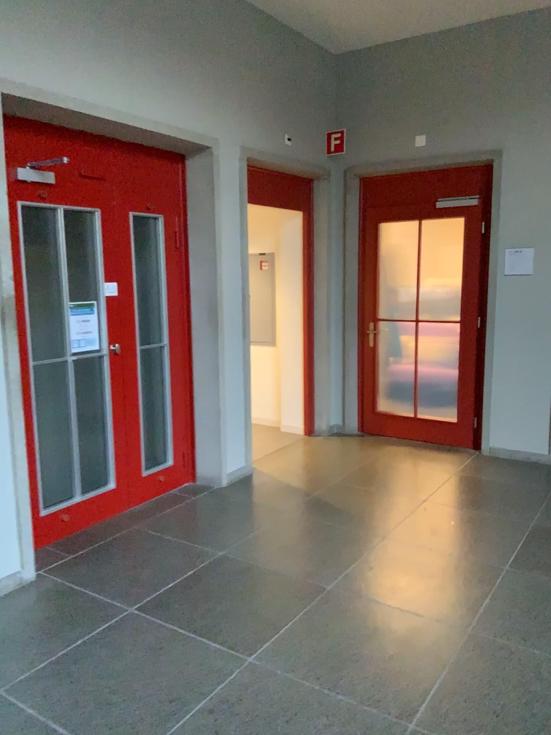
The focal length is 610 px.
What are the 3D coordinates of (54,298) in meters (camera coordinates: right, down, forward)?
(-1.26, -0.35, 3.50)

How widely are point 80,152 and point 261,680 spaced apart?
2.93 metres

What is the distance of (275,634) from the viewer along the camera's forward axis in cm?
265

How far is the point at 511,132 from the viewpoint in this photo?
15.7 feet

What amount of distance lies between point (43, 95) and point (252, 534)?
264 cm

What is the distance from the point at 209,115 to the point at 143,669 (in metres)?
3.36

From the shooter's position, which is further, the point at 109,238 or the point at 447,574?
the point at 109,238

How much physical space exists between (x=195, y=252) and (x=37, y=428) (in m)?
1.60

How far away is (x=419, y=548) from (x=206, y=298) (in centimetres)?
218

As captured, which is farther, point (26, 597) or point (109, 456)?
point (109, 456)

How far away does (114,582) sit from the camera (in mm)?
3082

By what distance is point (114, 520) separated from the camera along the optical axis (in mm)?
3900

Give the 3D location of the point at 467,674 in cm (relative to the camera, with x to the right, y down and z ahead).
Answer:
(75, 123, 238)

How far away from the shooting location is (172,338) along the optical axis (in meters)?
4.38

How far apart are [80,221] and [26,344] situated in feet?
2.83

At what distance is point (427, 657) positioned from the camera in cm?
248

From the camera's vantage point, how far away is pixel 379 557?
335cm

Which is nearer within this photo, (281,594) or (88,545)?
(281,594)

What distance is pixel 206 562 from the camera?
3291 mm

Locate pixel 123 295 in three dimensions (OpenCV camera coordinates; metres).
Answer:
(-0.97, -0.41, 3.93)

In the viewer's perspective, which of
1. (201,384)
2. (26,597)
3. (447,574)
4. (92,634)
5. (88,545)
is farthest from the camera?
(201,384)

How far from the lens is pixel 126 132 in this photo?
3.61 metres

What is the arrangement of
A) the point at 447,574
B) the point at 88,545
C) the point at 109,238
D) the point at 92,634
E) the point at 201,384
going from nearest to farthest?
the point at 92,634 → the point at 447,574 → the point at 88,545 → the point at 109,238 → the point at 201,384
